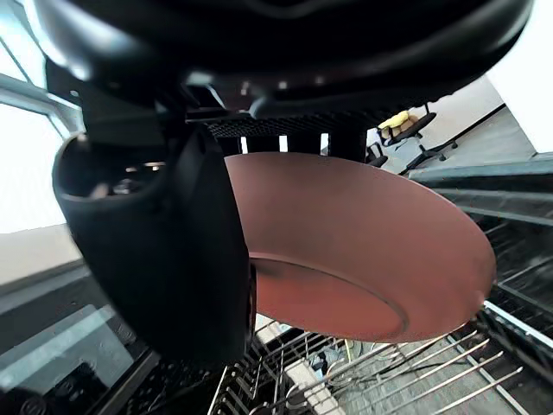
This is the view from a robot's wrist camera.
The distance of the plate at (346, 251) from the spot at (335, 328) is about 14.2 cm.
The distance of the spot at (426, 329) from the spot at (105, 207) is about 12.5 cm.
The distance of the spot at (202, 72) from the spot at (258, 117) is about 1.8 cm.
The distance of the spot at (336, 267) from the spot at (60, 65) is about 8.4 cm.
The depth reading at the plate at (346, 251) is 8.7 cm.
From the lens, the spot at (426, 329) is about 11.2 cm away.
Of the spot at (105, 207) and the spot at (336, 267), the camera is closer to the spot at (105, 207).
